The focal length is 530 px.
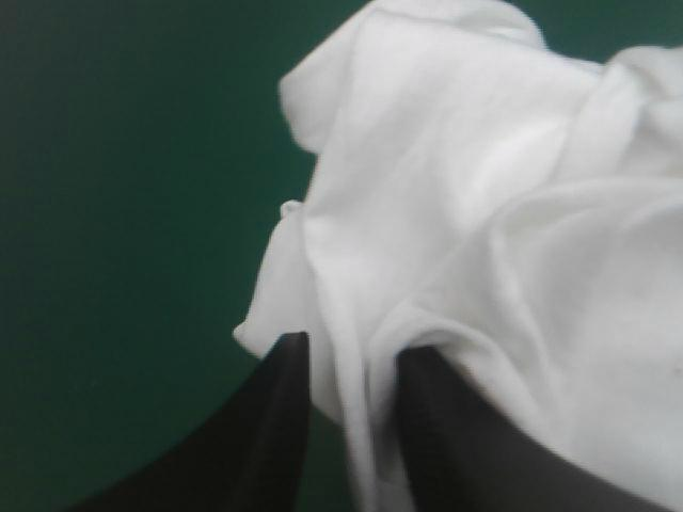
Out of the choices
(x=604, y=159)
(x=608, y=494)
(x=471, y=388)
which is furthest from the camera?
(x=604, y=159)

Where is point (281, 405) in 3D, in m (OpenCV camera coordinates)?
(-0.010, 0.029, 0.088)

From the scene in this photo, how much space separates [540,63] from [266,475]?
0.104 m

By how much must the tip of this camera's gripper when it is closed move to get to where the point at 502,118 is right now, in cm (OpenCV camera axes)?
(3.6, -5.8, 0.0)

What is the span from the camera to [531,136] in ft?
0.396

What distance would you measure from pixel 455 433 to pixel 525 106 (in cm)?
7.8

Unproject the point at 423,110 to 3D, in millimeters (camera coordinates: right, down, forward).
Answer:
(20, -30, 130)

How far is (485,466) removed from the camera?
0.224 ft

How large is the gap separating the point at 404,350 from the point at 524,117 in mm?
60

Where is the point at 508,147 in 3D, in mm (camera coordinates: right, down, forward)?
(38, -19, 121)

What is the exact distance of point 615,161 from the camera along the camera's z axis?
111 mm

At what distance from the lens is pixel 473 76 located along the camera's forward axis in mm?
126

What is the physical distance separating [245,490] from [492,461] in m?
0.032

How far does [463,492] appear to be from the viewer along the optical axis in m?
0.063

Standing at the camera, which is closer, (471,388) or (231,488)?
(231,488)

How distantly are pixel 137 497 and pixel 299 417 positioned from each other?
1.88 inches

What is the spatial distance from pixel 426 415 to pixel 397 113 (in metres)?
0.075

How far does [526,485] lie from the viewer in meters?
0.063

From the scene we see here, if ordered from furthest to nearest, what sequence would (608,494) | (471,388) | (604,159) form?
(604,159), (471,388), (608,494)

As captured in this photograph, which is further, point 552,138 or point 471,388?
point 552,138

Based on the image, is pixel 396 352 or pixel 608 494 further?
pixel 396 352

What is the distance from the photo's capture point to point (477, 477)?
6.6 centimetres

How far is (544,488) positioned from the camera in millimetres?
63

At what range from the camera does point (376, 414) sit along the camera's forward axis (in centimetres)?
11.6

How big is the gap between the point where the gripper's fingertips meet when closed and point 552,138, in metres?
0.071
